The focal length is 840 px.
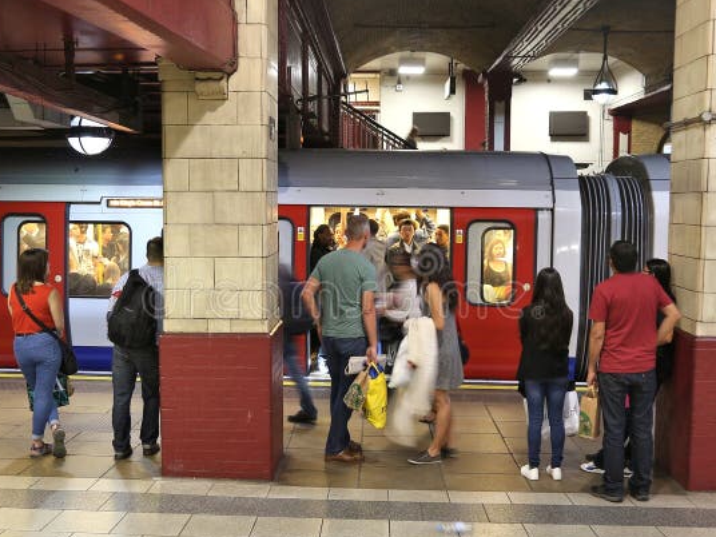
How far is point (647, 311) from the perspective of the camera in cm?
576

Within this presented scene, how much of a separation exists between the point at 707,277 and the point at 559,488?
183 cm

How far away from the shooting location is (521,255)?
9.25m

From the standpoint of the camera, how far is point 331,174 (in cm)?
932

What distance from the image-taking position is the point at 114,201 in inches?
369

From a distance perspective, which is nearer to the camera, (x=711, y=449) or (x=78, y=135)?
(x=711, y=449)

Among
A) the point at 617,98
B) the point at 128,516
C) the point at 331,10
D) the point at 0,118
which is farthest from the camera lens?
the point at 617,98

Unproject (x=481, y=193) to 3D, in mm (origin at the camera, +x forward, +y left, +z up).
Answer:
(9225, -1344, 821)

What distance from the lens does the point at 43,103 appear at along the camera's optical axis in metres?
6.24

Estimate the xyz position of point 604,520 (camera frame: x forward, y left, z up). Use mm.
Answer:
(5475, -1597, -1633)

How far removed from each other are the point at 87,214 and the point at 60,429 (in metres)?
3.35

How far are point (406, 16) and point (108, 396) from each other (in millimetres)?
10045

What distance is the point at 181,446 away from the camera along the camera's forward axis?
609cm

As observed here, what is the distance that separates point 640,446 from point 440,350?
161 cm

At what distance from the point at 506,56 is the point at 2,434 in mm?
12026

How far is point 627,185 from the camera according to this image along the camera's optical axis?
9.71 m

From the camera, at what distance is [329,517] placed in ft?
17.8

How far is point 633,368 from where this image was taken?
5739mm

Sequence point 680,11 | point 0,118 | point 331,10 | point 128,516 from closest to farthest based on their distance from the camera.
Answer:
point 128,516
point 680,11
point 0,118
point 331,10

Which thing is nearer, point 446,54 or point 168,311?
point 168,311

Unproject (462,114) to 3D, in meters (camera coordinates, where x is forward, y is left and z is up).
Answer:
(24.00, -2.96, 4.36)

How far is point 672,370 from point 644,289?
89 cm
